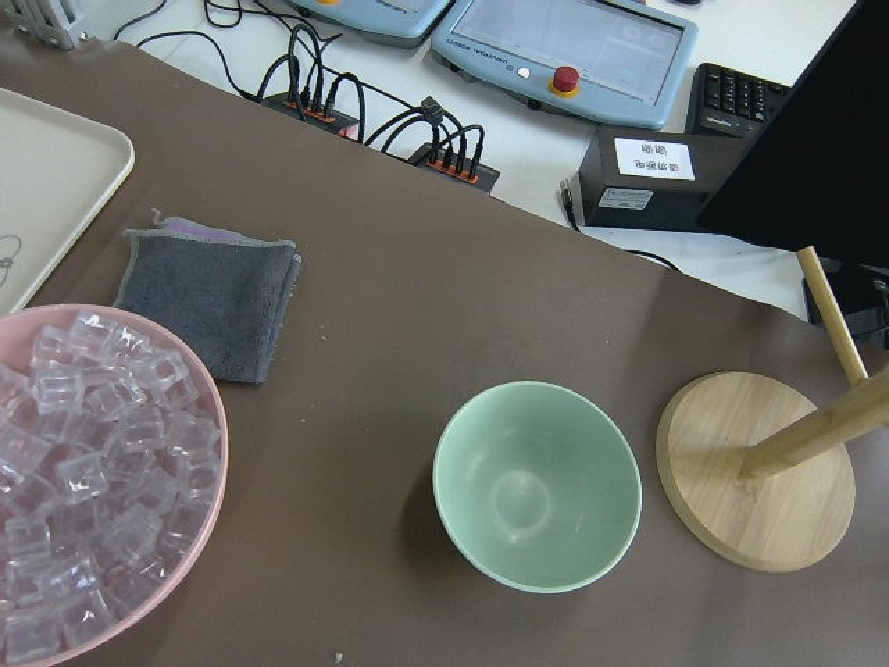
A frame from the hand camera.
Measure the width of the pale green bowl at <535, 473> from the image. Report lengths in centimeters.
roughly 13.3 cm
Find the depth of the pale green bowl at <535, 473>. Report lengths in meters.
0.453 m.
